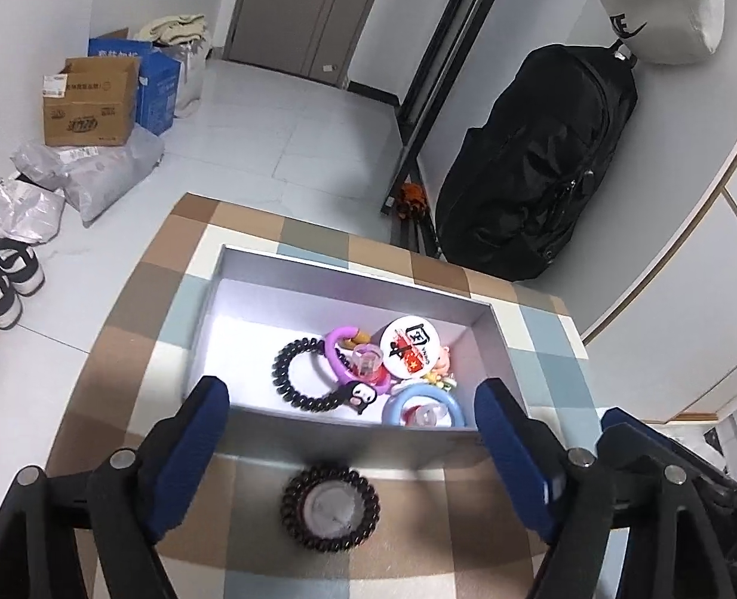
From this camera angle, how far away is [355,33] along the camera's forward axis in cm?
187.2

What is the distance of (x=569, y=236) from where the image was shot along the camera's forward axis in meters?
0.524

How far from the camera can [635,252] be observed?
16.09 inches

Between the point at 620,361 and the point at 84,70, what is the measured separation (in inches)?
57.31

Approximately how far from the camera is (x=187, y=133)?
1.156m

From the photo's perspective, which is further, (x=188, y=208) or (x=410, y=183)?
(x=410, y=183)

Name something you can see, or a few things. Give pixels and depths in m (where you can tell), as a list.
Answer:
- cardboard carton (91, 103): 0.642 m
- black bag (536, 163): 0.456 m
- blue ring (423, 408)
- black coil hair tie (331, 509)
- grey box (351, 435): 0.158 m
- round white badge (414, 345): 0.244 m

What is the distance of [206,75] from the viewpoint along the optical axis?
1635mm

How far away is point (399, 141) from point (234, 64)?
1233 millimetres

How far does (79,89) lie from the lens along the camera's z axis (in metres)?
0.597

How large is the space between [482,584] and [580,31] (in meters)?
0.921

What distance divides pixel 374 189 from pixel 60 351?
1.134 meters

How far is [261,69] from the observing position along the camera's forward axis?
196.9cm

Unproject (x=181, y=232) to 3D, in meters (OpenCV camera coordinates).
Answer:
(-0.151, -0.054, 0.267)

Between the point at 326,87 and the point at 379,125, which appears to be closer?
the point at 379,125

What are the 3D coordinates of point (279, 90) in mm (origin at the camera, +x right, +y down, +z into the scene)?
(-481, -1159, 1766)

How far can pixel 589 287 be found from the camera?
1.605ft
